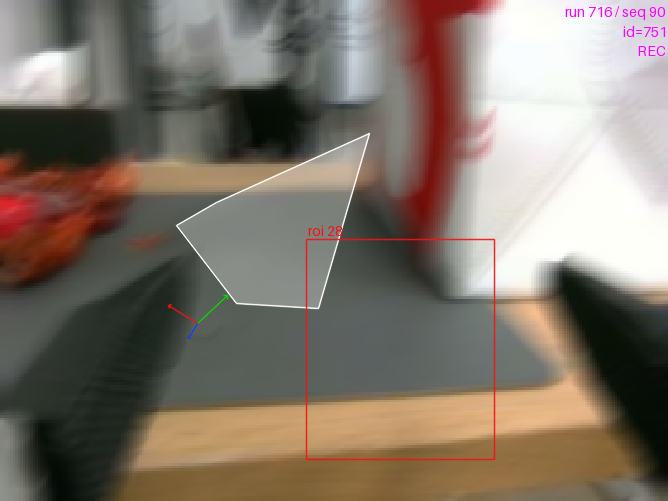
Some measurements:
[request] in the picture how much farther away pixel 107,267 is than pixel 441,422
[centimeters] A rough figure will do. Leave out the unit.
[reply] 15
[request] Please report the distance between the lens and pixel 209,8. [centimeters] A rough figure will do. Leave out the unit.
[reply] 263
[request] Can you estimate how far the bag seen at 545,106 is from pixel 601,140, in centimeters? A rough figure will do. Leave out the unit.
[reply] 4
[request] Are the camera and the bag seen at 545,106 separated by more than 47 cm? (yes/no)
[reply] no
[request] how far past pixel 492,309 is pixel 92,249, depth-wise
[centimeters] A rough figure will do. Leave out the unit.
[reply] 9
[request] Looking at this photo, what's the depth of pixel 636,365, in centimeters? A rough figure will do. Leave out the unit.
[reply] 9
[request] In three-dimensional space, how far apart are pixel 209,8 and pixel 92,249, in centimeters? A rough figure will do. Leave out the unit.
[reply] 259
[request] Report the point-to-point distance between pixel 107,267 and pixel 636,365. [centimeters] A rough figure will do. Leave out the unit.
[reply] 34
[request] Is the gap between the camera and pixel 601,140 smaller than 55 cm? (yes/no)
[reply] yes
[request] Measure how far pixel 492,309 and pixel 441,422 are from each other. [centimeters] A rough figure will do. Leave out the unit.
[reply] 10
